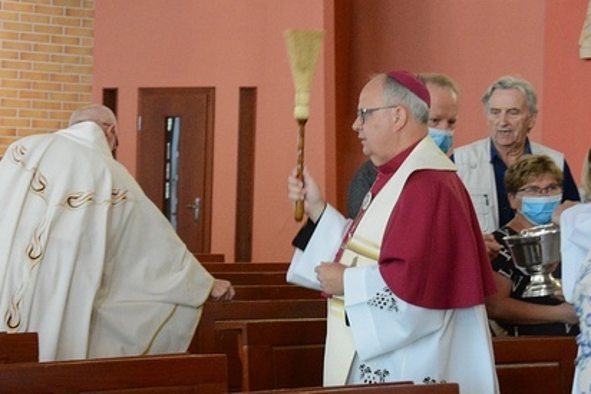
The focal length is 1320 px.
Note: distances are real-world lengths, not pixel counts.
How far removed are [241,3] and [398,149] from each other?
7.85 m

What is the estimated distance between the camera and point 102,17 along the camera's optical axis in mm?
12023

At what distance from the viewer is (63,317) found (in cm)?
464

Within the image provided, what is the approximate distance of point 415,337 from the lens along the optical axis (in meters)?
3.66

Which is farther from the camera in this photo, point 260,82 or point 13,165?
point 260,82

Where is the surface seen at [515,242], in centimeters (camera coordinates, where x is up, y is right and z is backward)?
(-14, 69, -420)

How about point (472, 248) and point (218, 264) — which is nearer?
point (472, 248)

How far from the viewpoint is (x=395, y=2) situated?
1156 cm

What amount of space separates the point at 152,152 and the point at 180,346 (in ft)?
22.8

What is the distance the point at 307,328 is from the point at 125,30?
781 cm

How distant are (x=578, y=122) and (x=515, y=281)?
237 inches

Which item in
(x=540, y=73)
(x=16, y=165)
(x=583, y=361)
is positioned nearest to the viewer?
(x=583, y=361)

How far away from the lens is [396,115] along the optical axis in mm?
3734

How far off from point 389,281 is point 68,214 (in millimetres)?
1509

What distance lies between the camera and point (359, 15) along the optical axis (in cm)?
1184

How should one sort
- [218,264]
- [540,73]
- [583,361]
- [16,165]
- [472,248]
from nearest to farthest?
[583,361]
[472,248]
[16,165]
[218,264]
[540,73]

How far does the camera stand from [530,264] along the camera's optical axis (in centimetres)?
421

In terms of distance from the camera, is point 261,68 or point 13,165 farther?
point 261,68

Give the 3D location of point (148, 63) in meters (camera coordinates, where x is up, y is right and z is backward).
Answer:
(1.19, -1.32, -11.80)

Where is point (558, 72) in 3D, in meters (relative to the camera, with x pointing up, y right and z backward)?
(0.97, 2.04, -10.38)

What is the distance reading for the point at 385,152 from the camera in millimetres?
3791

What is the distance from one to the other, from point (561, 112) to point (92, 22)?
145 inches

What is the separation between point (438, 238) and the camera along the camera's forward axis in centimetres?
362
